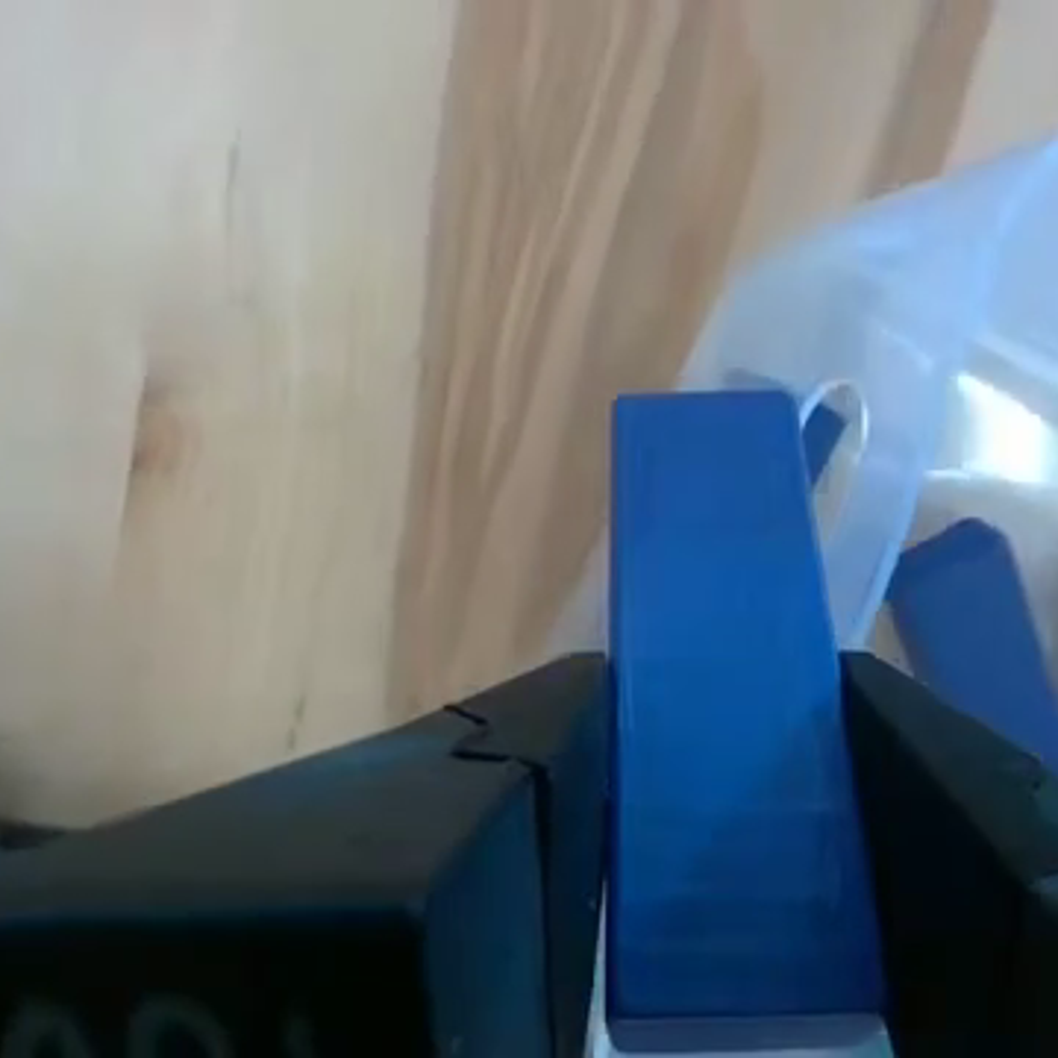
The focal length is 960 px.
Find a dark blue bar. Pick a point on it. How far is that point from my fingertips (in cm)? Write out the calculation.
Where the fingertips would meet: pixel (714, 705), depth ≈ 11.0 cm
Dark blue bar: pixel (712, 677), depth ≈ 9.6 cm
Forward = object depth − fingertip depth = 9.6 − 11.0 = -1.4 cm
Right of the fingertips ≈ -0.1 cm
Down from the fingertips ≈ -0.5 cm
Total distance = √(forward² + right² + down²) = √((-1.4)² + (-0.1)² + (-0.5)²) = 1.5 cm
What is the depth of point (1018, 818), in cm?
6.8
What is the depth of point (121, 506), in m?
0.19
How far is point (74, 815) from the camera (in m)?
0.21
